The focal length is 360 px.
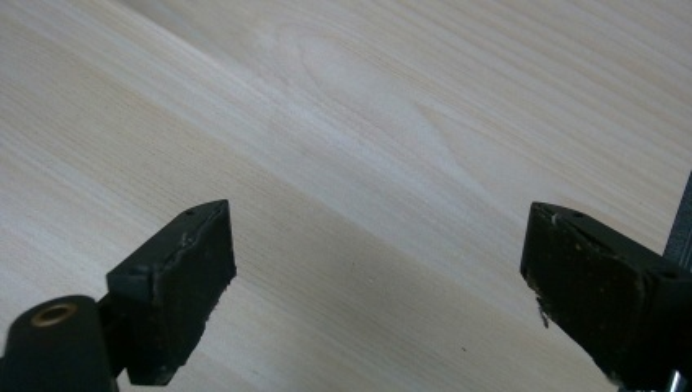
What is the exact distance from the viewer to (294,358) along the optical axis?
149mm

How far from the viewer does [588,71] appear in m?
0.198

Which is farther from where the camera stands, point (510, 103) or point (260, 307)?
point (510, 103)

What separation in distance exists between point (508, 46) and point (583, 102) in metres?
0.051

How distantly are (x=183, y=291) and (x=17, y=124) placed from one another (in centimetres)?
15.5

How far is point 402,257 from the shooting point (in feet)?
0.536

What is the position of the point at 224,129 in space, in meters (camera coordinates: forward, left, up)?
(0.169, 0.058, 0.031)

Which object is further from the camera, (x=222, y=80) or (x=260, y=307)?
(x=222, y=80)

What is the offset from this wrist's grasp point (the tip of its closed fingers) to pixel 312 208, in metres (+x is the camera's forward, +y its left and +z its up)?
(0.052, 0.024, 0.001)

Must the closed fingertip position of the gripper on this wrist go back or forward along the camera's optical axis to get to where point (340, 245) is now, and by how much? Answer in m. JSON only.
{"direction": "forward", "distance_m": 0.049}

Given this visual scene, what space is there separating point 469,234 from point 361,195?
2.15 inches

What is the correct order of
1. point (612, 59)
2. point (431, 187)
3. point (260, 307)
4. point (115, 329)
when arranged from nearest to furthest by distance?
point (115, 329)
point (260, 307)
point (431, 187)
point (612, 59)

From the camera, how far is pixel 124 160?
6.33 inches

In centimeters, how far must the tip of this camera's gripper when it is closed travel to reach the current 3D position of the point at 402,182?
6.4

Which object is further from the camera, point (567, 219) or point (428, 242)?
point (428, 242)

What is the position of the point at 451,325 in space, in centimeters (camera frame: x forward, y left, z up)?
(15.8, -4.7, -5.8)

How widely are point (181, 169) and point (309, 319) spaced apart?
8.9cm

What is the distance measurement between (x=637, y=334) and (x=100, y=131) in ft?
0.657

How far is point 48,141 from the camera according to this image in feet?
0.523

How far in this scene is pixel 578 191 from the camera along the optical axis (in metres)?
0.180

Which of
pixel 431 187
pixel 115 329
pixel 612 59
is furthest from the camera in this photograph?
pixel 612 59

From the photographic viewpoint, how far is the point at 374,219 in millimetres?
166

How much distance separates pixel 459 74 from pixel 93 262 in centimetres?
19.6

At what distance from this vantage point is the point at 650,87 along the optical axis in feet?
0.653

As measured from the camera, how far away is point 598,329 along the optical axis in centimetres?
6.9

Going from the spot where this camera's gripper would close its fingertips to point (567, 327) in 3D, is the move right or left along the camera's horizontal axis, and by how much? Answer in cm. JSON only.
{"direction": "right", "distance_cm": 4.0}

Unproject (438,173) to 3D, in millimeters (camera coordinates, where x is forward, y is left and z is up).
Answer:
(175, -46, 11)
